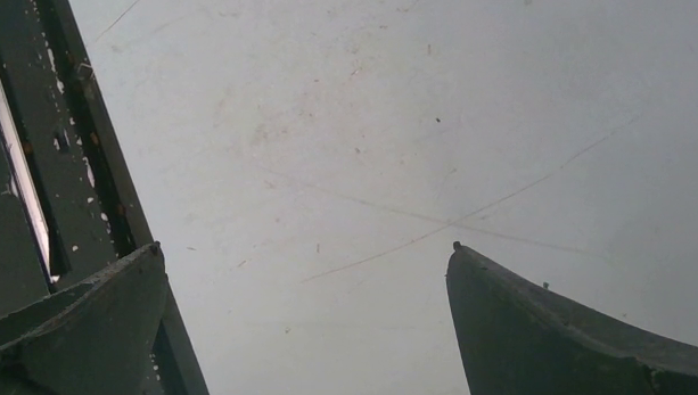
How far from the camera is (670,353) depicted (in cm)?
7.5

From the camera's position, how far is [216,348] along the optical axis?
0.353m

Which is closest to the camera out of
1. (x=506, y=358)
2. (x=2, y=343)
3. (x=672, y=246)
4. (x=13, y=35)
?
(x=2, y=343)

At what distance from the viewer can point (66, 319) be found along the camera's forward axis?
0.276 feet

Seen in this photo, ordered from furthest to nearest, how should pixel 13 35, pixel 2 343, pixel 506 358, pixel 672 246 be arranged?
pixel 13 35 > pixel 672 246 > pixel 506 358 > pixel 2 343

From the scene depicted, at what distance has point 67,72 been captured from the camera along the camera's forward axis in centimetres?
37.3

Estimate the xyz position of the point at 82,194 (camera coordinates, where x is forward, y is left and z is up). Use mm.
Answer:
(362, 206, 3)

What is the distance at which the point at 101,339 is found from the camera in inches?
3.79

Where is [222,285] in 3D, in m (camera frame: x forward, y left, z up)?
(0.356, 0.094, -0.065)

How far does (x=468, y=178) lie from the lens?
353 mm

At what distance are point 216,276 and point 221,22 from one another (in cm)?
19.3

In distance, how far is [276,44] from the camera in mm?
366

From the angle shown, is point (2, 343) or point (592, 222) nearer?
point (2, 343)

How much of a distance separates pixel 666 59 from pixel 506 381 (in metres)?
0.336

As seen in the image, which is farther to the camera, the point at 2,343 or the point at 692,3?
the point at 692,3

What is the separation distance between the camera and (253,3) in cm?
36.9

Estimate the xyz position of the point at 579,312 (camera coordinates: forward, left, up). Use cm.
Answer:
(9.7, -4.4, -2.2)

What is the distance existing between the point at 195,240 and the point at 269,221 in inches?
2.29

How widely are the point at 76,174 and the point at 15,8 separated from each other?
0.149 m

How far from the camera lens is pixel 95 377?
0.306ft

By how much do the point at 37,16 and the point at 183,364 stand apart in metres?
0.300

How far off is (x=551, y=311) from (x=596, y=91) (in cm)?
30.5
